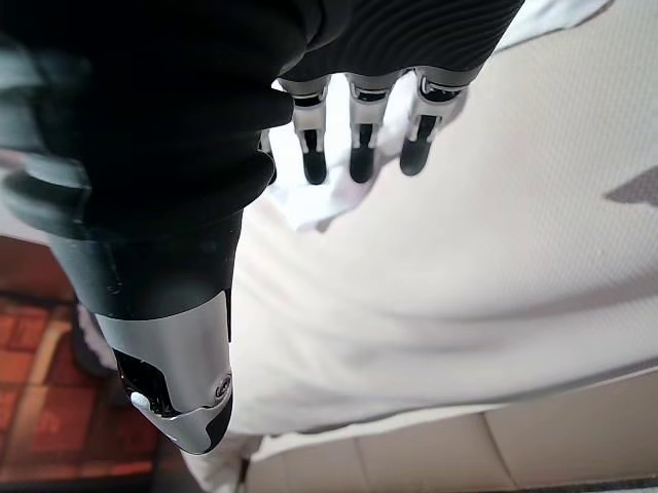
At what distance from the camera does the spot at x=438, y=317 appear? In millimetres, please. 307 mm.
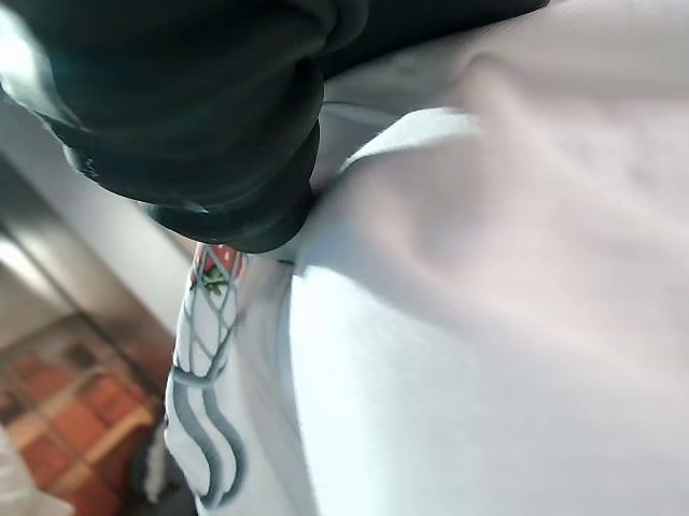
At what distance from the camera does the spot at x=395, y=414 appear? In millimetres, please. 88 mm.
